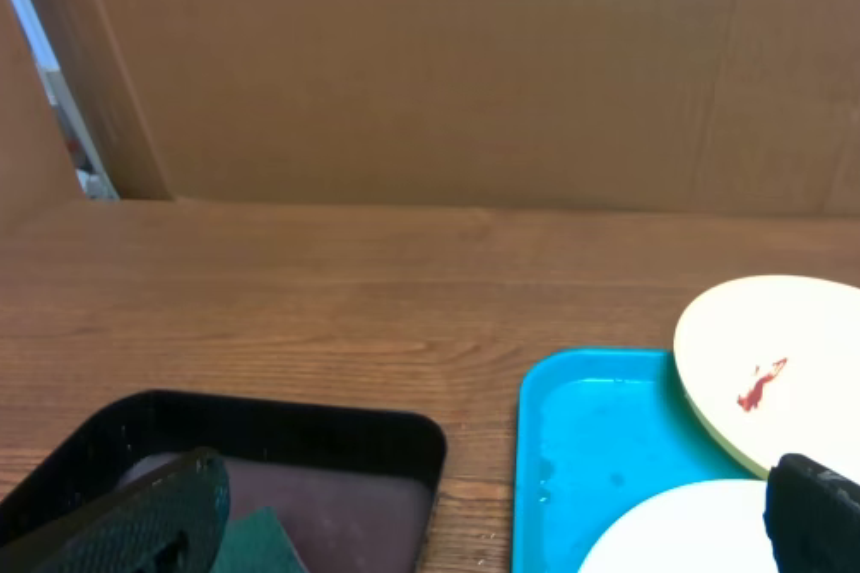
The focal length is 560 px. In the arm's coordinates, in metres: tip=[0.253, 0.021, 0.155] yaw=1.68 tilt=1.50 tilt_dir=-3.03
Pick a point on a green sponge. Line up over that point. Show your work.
Green sponge: at (259, 560)
Spot straight below the gripper: below the image
Offset right in the image ~ -0.097 m
Offset up in the image ~ 0.074 m
Image right, in the arm's axes = (cos(yaw), sin(yaw)) = (cos(1.68), sin(1.68)) = (-0.109, 0.994)
Image up, in the arm's axes = (-sin(yaw), cos(yaw)) = (-0.994, -0.109)
Move = offset right * image right + offset up * image up = -0.097 * (-0.109, 0.994) + 0.074 * (-0.994, -0.109) = (-0.063, -0.104) m
New position = tip + move = (0.253, 0.021) + (-0.063, -0.104) = (0.190, -0.083) m
Distance to move = sqrt((-0.063)**2 + (-0.104)**2) = 0.122 m
Lined up to begin with (within 0.02 m)? 0.122 >= 0.02, so no
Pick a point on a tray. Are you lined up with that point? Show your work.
Tray: at (616, 443)
Spot straight below the gripper: below the image
Offset right in the image ~ 0.070 m
Offset up in the image ~ 0.164 m
Image right, in the arm's axes = (cos(yaw), sin(yaw)) = (cos(1.68), sin(1.68)) = (-0.109, 0.994)
Image up, in the arm's axes = (-sin(yaw), cos(yaw)) = (-0.994, -0.109)
Move = offset right * image right + offset up * image up = 0.070 * (-0.109, 0.994) + 0.164 * (-0.994, -0.109) = (-0.171, 0.052) m
New position = tip + move = (0.253, 0.021) + (-0.171, 0.052) = (0.082, 0.073) m
Distance to move = sqrt((-0.171)**2 + 0.052**2) = 0.179 m
Lined up (within 0.02 m)? 0.179 >= 0.02, so no
